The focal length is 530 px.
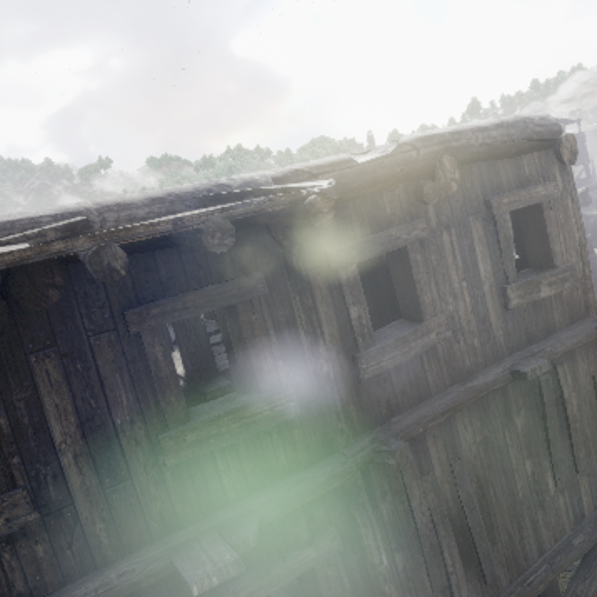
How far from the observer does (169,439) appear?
15.3 feet

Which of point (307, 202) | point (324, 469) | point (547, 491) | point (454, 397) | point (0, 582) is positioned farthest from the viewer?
point (547, 491)

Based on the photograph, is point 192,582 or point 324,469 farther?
point 324,469

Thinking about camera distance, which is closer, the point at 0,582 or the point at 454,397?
the point at 0,582

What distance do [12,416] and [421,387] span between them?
409cm

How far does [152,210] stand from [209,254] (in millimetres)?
643

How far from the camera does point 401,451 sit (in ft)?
17.9

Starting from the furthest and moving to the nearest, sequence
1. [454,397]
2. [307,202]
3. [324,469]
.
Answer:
[454,397]
[324,469]
[307,202]

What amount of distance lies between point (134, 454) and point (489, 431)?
425 centimetres

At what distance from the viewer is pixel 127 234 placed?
3394 millimetres

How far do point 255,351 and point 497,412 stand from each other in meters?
3.40

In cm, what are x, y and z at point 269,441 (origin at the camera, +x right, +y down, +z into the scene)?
(-28, 140, 521)

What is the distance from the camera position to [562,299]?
727 cm

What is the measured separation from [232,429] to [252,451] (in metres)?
0.37

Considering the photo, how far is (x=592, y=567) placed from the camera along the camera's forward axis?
7652 mm

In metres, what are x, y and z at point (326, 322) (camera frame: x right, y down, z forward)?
(0.29, 0.25, 5.51)

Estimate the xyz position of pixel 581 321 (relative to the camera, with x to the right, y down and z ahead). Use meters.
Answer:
(4.00, 0.32, 7.43)

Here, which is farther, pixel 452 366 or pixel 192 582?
pixel 452 366

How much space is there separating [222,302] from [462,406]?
3183 mm

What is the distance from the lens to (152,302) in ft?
15.2

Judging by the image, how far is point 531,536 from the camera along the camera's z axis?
6930mm

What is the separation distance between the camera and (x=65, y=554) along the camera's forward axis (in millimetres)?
4333

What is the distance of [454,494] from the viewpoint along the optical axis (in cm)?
625
